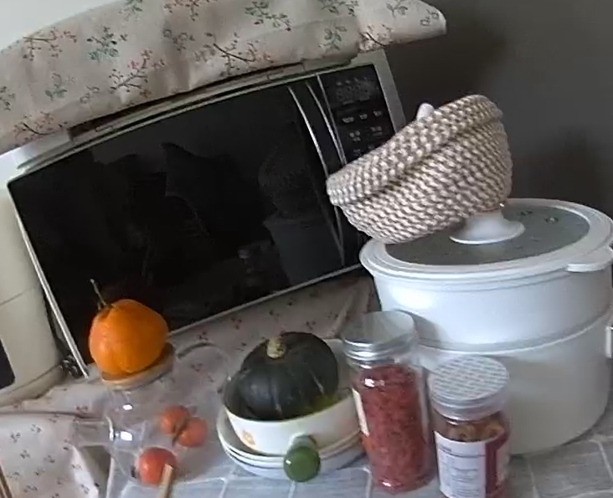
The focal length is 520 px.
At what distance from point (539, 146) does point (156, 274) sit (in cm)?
50.8

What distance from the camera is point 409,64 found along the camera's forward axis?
840mm

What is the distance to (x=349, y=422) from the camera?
0.428 m

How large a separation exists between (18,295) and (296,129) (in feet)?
1.335

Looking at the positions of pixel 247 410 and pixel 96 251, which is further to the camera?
pixel 96 251

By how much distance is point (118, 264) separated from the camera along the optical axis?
0.556 meters

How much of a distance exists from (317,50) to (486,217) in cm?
26.8

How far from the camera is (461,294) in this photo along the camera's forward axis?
0.364 meters

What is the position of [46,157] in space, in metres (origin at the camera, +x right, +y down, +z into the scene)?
(-0.274, -0.116, 0.512)

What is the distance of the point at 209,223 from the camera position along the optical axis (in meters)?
0.585

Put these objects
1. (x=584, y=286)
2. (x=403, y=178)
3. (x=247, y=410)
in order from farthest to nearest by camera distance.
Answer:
1. (x=247, y=410)
2. (x=403, y=178)
3. (x=584, y=286)

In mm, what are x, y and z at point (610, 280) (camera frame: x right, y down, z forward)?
(257, 8, 386)

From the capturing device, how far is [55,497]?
21.78 inches

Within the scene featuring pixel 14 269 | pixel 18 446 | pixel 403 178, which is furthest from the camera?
pixel 14 269

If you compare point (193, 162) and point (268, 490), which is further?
point (193, 162)

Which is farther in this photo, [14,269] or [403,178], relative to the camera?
[14,269]

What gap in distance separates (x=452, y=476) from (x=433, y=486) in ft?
0.228

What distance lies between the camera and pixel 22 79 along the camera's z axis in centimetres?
47.4

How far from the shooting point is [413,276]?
1.271 feet

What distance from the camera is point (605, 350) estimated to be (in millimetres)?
379

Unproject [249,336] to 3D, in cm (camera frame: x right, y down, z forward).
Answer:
(-7.2, 10.9, 63.7)

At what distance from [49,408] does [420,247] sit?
1.579 ft

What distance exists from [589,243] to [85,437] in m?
0.580
